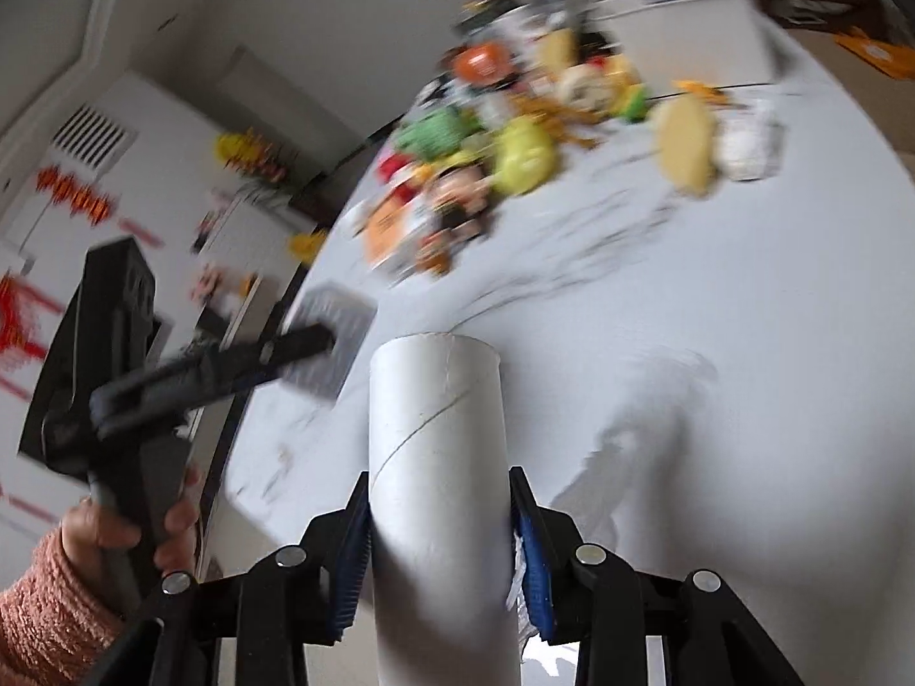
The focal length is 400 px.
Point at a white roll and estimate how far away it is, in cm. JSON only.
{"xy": [437, 435], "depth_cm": 10.1}
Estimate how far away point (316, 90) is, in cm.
294.4
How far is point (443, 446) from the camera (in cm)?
10.0
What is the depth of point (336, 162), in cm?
391.0
